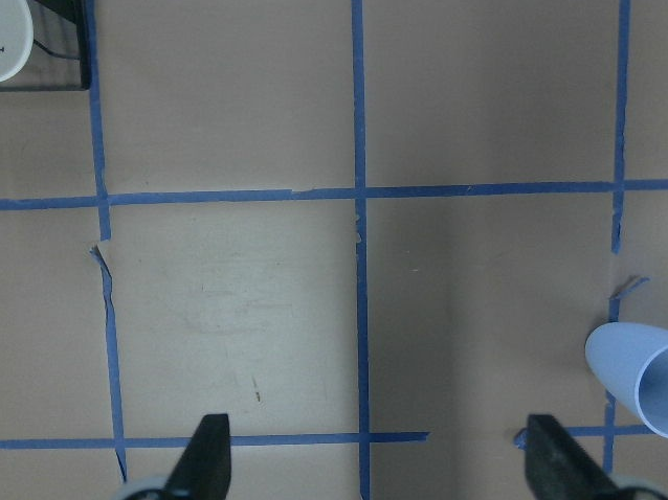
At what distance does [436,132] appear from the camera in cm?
44.4

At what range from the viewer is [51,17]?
425mm

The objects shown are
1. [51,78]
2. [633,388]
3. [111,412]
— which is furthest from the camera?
[111,412]

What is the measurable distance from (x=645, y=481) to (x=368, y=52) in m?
0.50

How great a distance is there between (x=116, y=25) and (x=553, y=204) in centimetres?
43.0

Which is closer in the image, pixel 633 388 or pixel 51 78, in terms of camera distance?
pixel 633 388

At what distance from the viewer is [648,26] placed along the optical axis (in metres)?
0.43

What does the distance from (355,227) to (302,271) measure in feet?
0.21

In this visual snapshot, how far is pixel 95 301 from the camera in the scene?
1.520ft

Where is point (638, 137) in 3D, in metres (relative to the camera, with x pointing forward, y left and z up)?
(0.443, -0.279, 0.103)

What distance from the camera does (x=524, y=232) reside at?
0.45 meters

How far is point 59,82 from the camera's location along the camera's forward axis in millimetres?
438

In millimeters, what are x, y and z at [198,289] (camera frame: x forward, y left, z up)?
(461, 129, -37)

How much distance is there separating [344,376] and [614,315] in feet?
0.86

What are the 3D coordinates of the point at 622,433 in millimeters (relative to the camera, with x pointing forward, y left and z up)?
(472, -283, -180)

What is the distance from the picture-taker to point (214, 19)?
1.430ft

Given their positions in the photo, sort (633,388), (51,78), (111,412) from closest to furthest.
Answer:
1. (633,388)
2. (51,78)
3. (111,412)

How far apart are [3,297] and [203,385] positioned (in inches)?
8.18

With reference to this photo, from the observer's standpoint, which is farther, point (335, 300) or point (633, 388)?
point (335, 300)

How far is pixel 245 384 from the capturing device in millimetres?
470

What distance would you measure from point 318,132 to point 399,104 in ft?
0.26

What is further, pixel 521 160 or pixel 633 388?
pixel 521 160

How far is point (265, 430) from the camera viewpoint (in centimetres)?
47.5
